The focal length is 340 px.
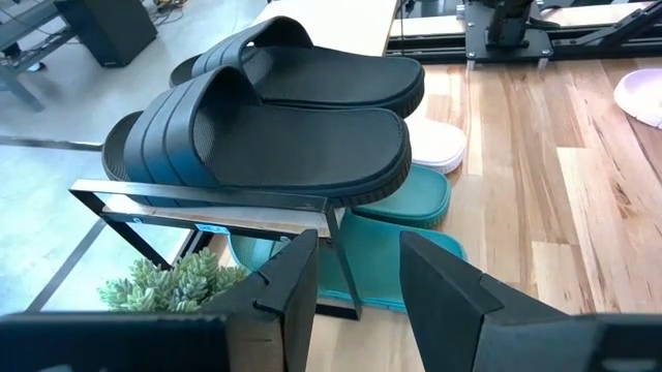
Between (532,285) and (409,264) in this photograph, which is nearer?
(409,264)

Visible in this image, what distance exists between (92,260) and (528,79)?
81.88 inches

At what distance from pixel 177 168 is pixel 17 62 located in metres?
4.102

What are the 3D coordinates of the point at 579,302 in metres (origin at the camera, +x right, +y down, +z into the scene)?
(0.217, 0.100, 0.292)

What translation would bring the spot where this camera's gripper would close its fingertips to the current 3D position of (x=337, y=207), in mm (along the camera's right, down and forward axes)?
(-7, -7, 107)

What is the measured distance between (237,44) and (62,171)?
280.9 centimetres

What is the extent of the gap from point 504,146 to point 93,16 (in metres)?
3.669

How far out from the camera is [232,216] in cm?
23.7

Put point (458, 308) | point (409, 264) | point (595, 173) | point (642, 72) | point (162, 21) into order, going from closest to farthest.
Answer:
1. point (458, 308)
2. point (409, 264)
3. point (595, 173)
4. point (642, 72)
5. point (162, 21)

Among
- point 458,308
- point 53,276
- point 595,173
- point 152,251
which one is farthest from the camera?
point 53,276

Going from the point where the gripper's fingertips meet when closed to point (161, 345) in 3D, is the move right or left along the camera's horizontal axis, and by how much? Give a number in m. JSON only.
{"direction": "left", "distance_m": 0.028}

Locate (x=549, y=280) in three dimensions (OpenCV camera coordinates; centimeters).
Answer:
(20.1, 8.5, 30.8)

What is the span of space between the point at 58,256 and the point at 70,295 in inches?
13.16

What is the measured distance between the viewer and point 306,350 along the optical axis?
0.276ft

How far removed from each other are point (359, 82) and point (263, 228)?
14.3 cm

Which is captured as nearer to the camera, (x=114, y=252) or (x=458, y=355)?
(x=458, y=355)

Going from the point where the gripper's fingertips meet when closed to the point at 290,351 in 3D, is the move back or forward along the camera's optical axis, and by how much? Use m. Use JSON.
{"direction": "back", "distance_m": 0.046}

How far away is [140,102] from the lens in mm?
2749

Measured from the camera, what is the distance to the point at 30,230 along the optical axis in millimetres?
2014

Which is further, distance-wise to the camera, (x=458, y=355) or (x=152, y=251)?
(x=152, y=251)

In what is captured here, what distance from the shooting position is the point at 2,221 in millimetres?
2119

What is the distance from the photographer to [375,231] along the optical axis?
0.350 meters

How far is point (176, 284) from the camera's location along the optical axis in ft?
0.784

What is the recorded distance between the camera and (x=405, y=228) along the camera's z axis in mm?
346

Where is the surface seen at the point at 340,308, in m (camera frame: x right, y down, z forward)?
(0.007, 0.116, 0.325)

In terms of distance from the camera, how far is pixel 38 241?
193.9 cm

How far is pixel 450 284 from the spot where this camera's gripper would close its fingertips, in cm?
4.3
